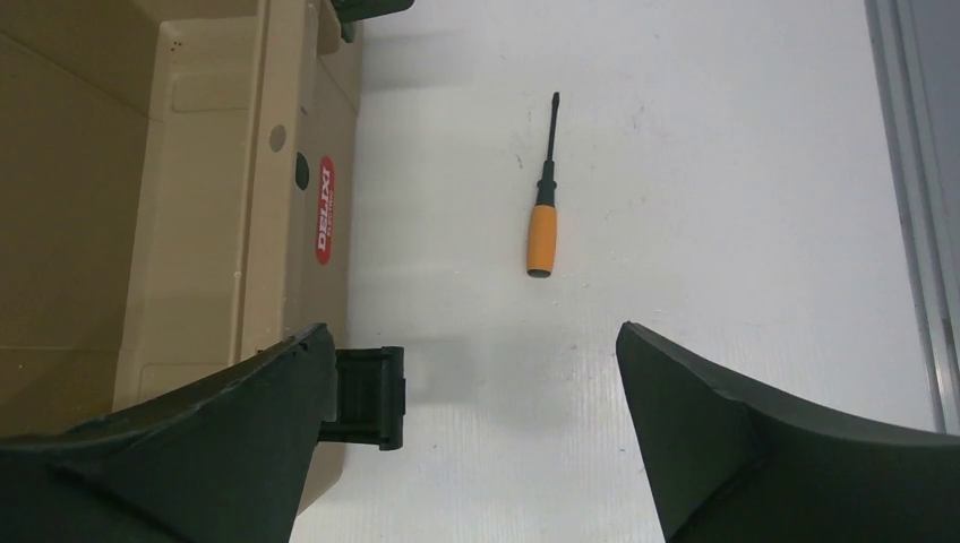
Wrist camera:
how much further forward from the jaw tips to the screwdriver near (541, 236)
18.1 centimetres
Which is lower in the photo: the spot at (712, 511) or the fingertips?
the spot at (712, 511)
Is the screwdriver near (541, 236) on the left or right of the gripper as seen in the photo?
right
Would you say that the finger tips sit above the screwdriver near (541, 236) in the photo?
no
